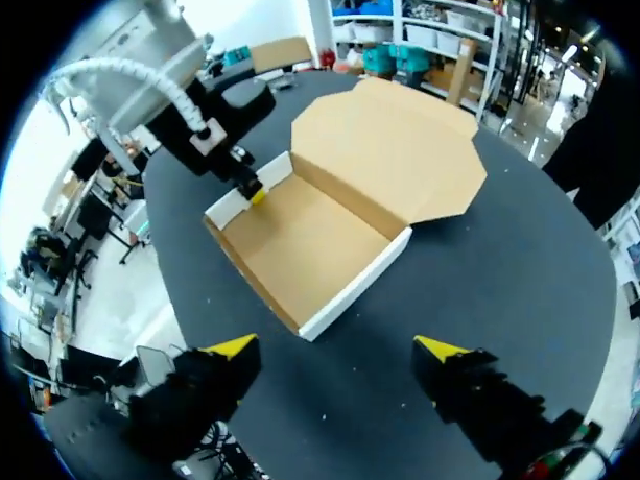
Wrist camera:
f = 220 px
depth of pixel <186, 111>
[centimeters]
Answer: 10.4 cm
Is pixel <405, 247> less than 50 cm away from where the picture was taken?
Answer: yes
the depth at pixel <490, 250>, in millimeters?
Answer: 213 mm
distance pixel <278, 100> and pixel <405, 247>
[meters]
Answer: 0.537 m
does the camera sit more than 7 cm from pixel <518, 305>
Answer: yes
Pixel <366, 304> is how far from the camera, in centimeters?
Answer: 20.6 cm
